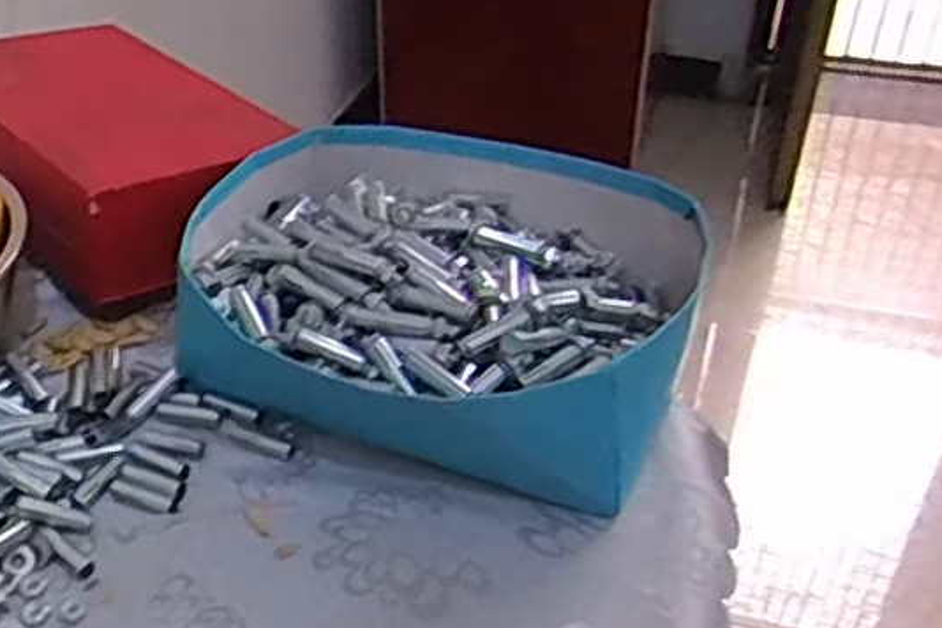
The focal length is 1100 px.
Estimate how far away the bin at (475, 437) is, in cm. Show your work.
Edges: (193, 209), (681, 364)
Real size ≈ 31.9 cm
Size in the image = √((681 - 193)² + (364 - 209)²) = 512 px
Depth = focal length · real size / size in the image = 1100 · 31.9 / 512 = 68.5 cm
